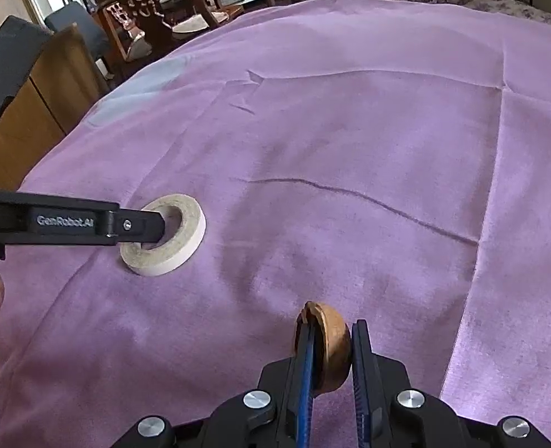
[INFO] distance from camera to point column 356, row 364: 9.0cm.
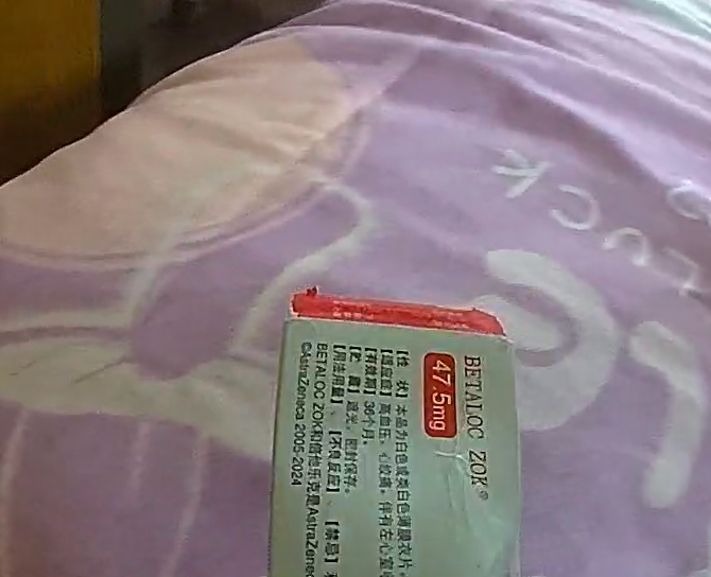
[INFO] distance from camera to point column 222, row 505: 14.3cm.
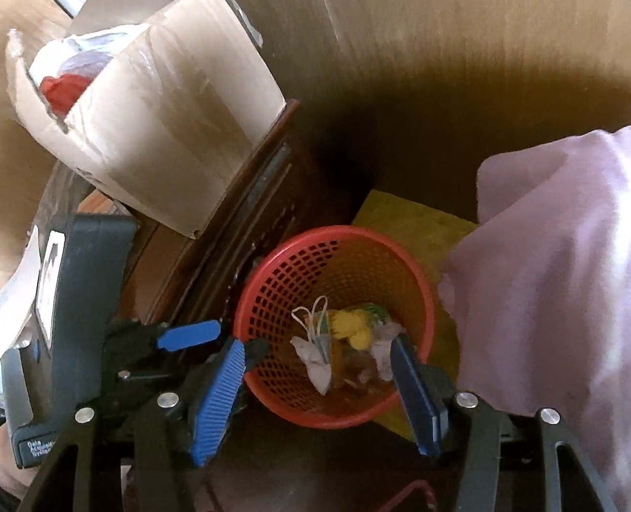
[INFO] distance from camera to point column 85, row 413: 6.1cm.
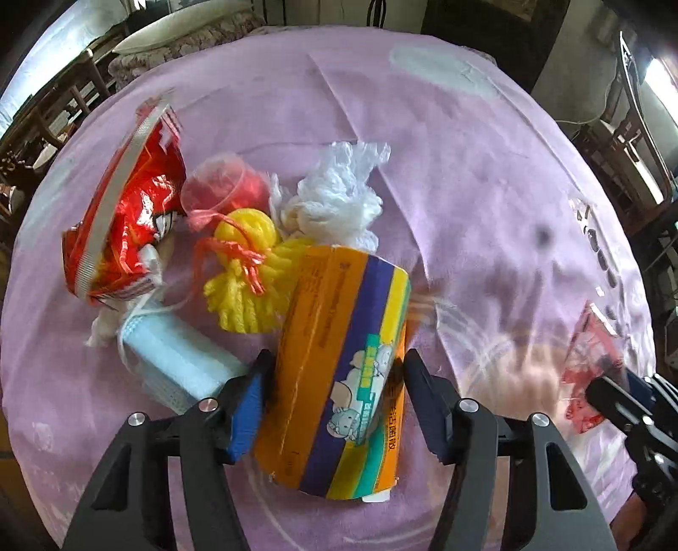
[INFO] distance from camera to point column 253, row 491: 9.6cm.
